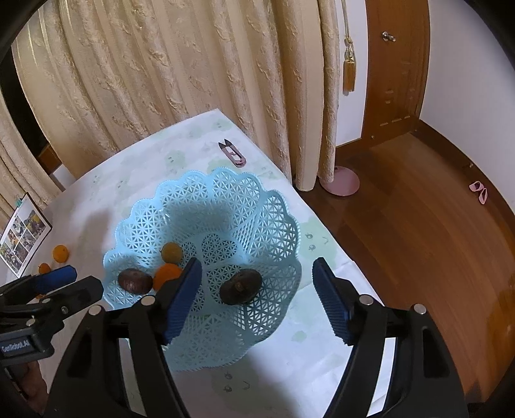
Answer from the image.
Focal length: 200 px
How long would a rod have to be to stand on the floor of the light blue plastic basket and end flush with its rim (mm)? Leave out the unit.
50
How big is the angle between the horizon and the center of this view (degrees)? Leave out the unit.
51
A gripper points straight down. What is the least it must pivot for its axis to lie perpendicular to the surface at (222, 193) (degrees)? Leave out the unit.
51
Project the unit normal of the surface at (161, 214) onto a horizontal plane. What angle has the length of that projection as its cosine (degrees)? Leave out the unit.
41
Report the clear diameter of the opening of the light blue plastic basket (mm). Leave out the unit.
200
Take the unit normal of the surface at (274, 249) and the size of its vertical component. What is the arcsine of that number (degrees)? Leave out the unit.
43
